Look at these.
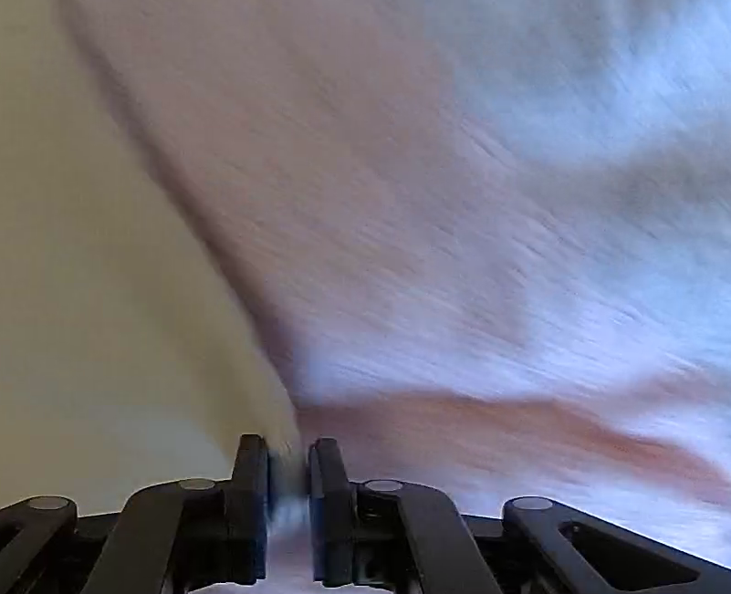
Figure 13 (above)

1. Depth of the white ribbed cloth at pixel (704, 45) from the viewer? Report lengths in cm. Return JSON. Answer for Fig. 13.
{"estimate_cm": 16.1}
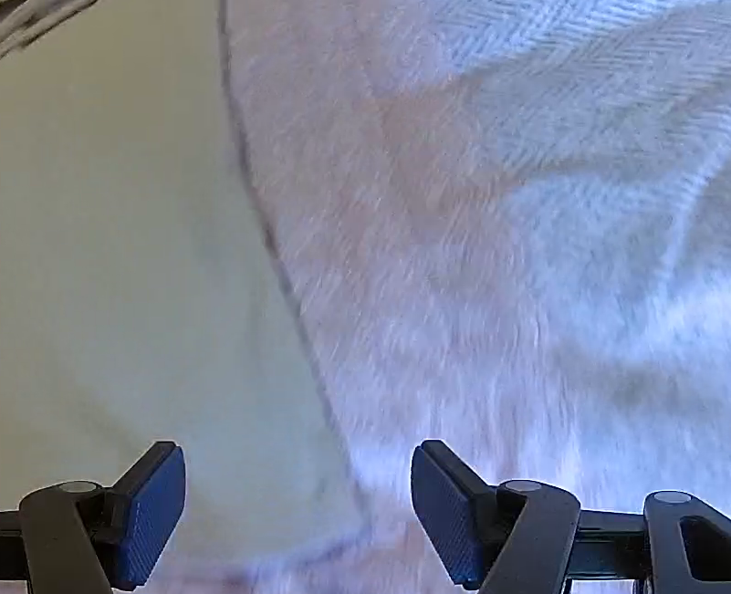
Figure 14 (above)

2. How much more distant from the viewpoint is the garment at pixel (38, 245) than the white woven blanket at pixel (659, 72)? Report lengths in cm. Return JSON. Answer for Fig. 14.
{"estimate_cm": 6.3}
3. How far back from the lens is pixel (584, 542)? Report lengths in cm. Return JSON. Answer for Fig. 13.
{"estimate_cm": 8.7}
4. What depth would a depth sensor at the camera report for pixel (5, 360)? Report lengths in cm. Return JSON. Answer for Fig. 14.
{"estimate_cm": 28.0}
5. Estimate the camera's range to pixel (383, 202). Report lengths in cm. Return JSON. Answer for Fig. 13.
{"estimate_cm": 19.5}
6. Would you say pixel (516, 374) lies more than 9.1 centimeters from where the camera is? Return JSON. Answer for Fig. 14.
{"estimate": true}
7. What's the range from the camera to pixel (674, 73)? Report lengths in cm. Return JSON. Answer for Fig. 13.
{"estimate_cm": 16.2}
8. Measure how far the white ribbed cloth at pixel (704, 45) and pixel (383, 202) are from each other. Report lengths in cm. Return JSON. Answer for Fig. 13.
{"estimate_cm": 10.4}
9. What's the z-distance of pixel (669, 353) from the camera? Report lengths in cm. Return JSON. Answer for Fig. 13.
{"estimate_cm": 16.1}
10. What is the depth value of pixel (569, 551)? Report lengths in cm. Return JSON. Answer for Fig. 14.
{"estimate_cm": 7.7}
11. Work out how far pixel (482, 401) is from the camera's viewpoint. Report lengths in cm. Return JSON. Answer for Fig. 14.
{"estimate_cm": 21.7}
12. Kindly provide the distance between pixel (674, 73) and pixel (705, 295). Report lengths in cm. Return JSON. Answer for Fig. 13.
{"estimate_cm": 5.8}
